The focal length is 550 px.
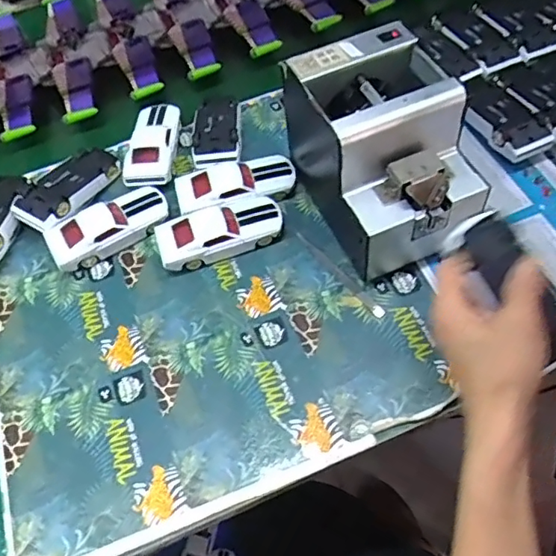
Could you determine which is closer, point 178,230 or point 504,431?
point 504,431

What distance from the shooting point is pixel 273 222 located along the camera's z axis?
566 mm

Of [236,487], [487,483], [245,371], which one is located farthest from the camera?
[245,371]

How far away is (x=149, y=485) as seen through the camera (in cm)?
46.2

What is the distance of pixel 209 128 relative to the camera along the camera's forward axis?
2.075ft

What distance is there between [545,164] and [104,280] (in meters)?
0.486

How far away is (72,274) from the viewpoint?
582mm

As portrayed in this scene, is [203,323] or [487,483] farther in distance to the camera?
[203,323]

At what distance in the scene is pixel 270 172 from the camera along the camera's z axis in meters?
0.607

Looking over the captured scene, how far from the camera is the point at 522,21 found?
2.131 feet

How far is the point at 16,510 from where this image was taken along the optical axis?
18.09 inches

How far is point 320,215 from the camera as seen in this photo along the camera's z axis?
590mm

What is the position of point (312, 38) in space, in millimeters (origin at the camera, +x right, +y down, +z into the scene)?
(46, -326, 748)

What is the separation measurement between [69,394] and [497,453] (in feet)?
1.213

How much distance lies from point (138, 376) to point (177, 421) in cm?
6.1

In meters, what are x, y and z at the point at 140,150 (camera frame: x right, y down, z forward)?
(-0.158, -0.146, 0.630)

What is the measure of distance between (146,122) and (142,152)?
0.207 feet

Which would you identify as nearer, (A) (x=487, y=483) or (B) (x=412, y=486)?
(A) (x=487, y=483)

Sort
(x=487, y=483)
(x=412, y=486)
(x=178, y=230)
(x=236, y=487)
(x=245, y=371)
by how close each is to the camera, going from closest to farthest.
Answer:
(x=487, y=483), (x=236, y=487), (x=245, y=371), (x=178, y=230), (x=412, y=486)

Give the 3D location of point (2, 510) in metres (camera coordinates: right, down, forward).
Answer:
(-0.231, 0.195, 0.461)

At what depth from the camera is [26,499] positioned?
464mm

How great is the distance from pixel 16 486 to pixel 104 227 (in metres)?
0.256

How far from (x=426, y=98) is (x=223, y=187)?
0.742 feet
